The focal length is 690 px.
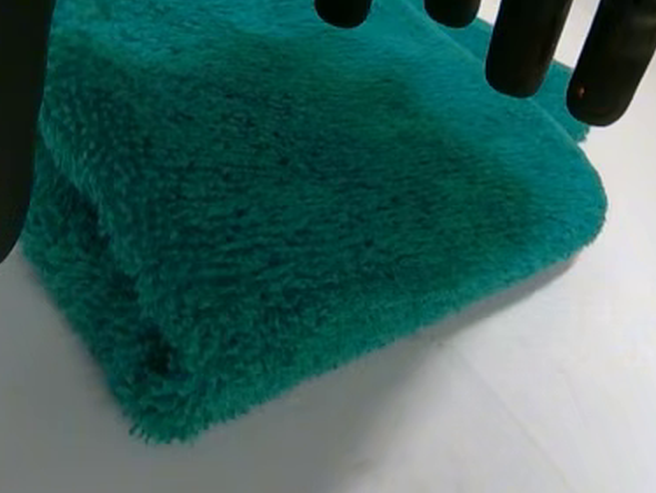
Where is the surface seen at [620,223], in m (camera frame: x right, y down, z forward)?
(0.121, -0.010, 0.286)

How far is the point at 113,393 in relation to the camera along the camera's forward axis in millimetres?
130

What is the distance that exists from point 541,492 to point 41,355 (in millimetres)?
119

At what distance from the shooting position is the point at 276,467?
137 millimetres

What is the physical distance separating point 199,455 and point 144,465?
0.011 meters

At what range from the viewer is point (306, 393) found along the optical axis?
0.152 meters

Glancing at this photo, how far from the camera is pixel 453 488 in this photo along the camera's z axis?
15.6 centimetres

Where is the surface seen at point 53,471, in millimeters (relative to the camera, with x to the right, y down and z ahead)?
(-46, 37, 116)

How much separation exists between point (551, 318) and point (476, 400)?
55mm

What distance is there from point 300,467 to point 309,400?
16 millimetres

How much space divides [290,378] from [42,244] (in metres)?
0.058

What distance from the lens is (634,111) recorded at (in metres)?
0.398

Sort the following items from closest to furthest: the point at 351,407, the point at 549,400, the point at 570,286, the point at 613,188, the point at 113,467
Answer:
the point at 113,467
the point at 351,407
the point at 549,400
the point at 570,286
the point at 613,188

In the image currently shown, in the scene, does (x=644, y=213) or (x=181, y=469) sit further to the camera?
(x=644, y=213)

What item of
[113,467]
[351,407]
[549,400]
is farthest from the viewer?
[549,400]

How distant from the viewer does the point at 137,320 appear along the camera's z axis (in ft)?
0.450

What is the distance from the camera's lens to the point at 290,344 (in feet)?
0.488

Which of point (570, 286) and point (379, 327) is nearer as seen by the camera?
point (379, 327)

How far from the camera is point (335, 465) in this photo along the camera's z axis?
144 millimetres

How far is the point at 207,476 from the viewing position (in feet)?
0.422

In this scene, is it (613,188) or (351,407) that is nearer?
(351,407)

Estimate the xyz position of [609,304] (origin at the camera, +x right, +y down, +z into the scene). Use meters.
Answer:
(0.099, 0.020, 0.241)

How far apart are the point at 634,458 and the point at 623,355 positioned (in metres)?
0.040
